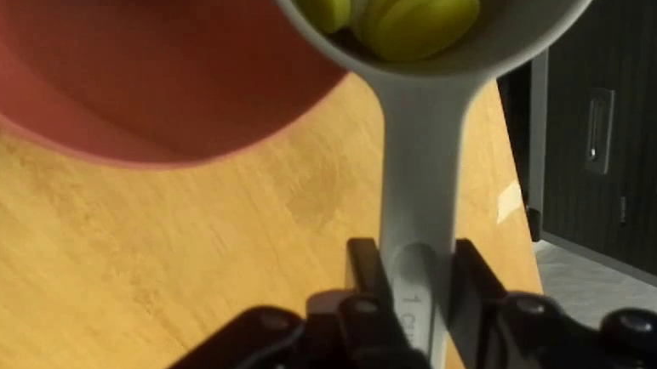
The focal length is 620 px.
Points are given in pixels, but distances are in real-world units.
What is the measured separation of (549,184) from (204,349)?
1513mm

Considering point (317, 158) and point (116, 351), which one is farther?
point (317, 158)

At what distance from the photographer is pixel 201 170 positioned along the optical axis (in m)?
0.250

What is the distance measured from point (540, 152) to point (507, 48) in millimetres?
1416

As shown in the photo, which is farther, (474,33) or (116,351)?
(116,351)

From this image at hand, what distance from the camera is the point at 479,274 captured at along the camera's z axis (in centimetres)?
14.6

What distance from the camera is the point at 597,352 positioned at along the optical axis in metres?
0.107

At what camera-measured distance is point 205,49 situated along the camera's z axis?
8.56 inches

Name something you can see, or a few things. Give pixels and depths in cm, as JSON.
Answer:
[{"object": "pink bowl", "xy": [147, 75], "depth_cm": 20.8}]

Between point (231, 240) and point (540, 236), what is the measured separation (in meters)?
1.481

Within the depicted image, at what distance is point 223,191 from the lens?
0.261 metres

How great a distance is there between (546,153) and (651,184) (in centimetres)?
23.9

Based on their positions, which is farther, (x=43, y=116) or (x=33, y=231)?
(x=33, y=231)

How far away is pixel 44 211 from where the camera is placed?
212mm

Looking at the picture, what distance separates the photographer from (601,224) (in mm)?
1459

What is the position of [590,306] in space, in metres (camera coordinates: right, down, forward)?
(0.716, 0.337, 1.743)

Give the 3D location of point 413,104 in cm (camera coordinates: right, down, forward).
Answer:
(2.0, -1.9, 14.8)

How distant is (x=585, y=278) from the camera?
1.718 m
